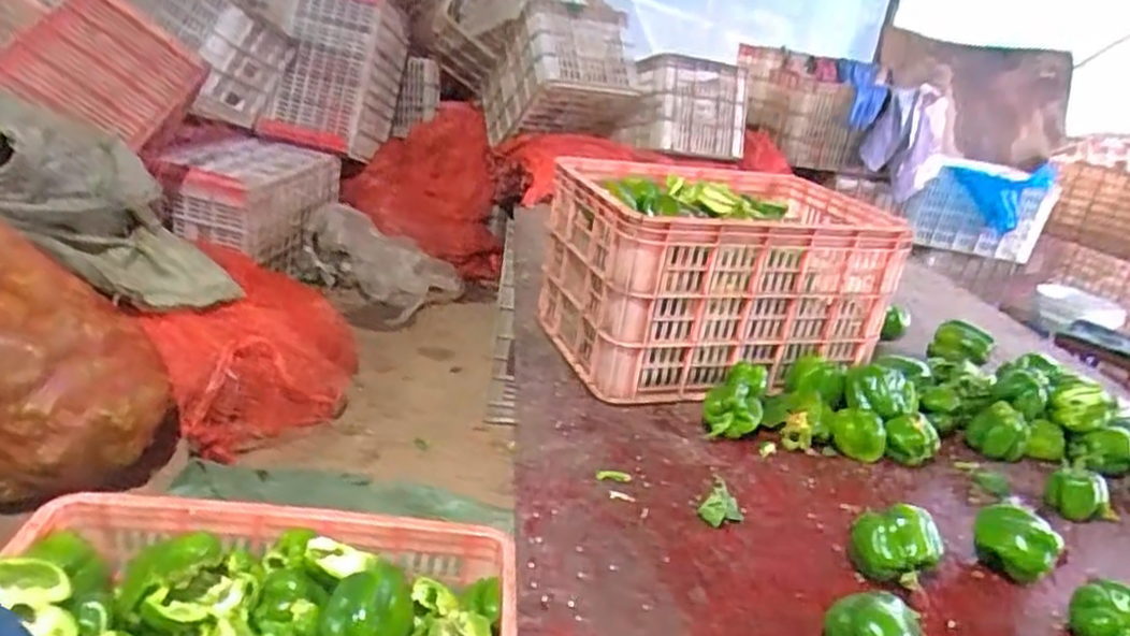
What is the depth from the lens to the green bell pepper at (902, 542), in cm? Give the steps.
Edges: (848, 544), (943, 545)
Physical size parallel to the image plane ≈ 10.3 cm
Size in pixels = √((943 - 848)² + (545 - 544)²) = 95 px
Focal length ≈ 760 px
Depth = focal length × physical size / size in pixels = 760 × 10.3 / 95 = 82.4 cm
